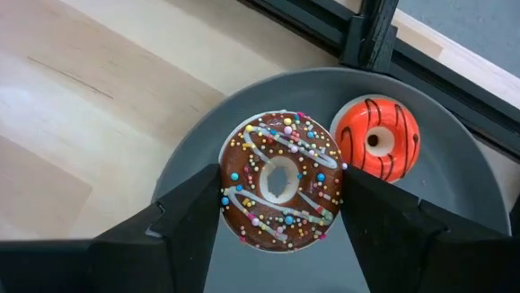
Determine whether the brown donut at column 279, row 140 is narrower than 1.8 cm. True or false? false
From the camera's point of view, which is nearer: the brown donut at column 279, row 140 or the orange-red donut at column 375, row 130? the brown donut
